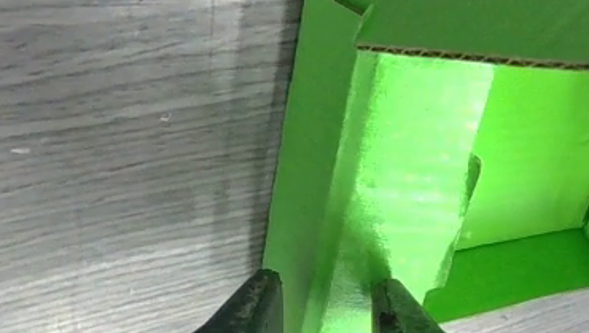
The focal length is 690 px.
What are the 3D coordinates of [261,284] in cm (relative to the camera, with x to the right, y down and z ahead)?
(-0.6, 2.2, 13.0)

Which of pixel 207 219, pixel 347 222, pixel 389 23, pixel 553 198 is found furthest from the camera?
pixel 553 198

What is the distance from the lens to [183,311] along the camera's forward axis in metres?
0.172

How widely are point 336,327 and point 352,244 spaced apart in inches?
0.86

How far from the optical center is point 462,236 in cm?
20.7

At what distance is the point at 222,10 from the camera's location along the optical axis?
14.0cm

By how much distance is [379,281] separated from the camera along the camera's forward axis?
137mm

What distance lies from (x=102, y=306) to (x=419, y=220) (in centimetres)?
7.6

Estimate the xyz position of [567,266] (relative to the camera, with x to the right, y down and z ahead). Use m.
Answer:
(0.091, 0.033, 0.222)

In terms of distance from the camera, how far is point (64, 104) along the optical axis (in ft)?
0.442

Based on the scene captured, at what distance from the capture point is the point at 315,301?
14.8 centimetres

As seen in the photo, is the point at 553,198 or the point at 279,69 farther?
the point at 553,198

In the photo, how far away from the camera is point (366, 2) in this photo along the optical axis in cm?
12.9

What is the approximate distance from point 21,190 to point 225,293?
0.059 m

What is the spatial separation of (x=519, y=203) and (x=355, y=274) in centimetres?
8.8

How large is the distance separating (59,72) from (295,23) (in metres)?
0.049

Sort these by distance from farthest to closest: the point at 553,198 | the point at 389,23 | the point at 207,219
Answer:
1. the point at 553,198
2. the point at 207,219
3. the point at 389,23

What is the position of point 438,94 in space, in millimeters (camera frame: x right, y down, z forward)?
(28, -14, 131)

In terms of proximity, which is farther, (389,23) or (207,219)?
(207,219)

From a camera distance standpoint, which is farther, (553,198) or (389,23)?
(553,198)

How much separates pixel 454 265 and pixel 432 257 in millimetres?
61

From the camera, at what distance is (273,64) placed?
15.1 cm

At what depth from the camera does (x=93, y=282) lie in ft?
0.514
